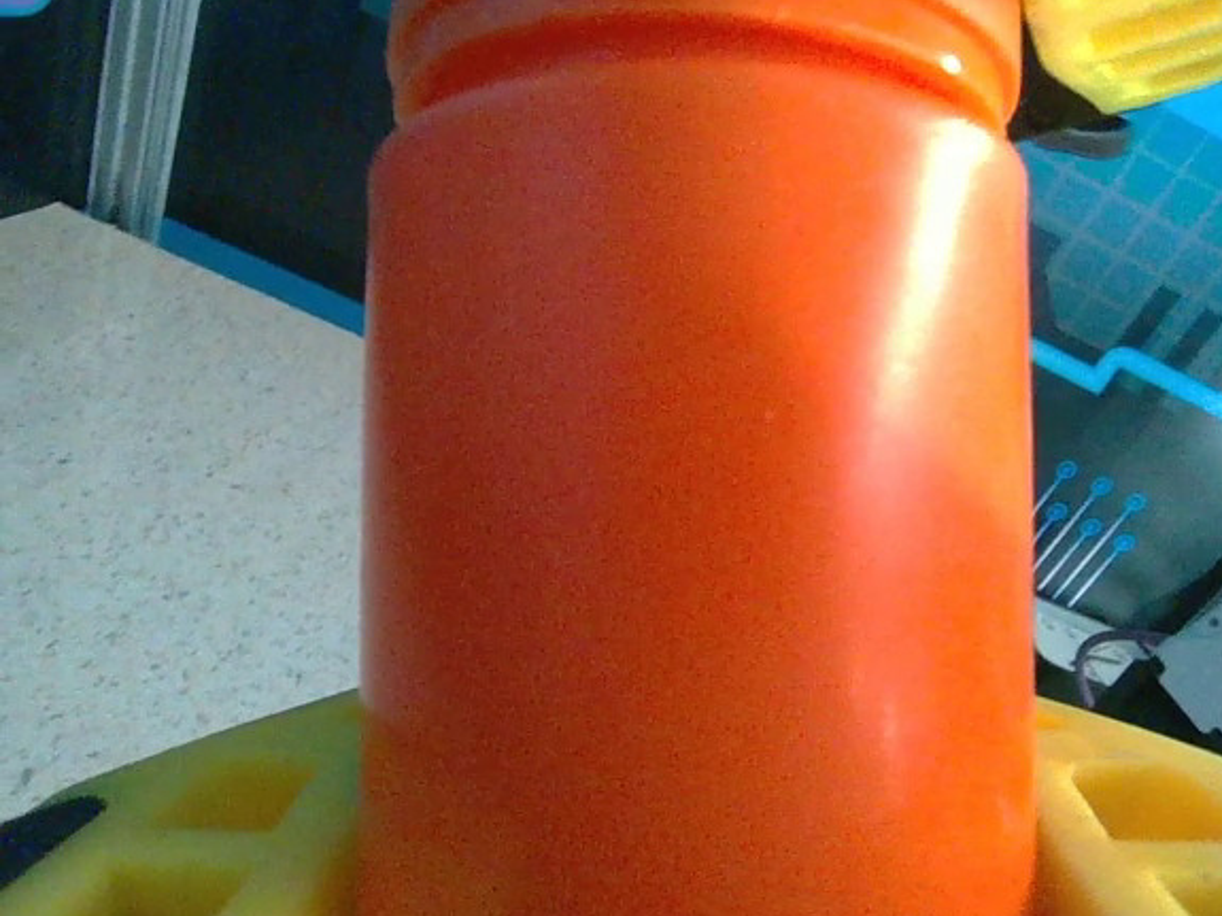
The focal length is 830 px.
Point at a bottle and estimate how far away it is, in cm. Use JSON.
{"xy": [691, 502], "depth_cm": 4.9}
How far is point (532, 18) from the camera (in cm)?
5.2
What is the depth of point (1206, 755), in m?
0.067
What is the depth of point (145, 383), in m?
0.497
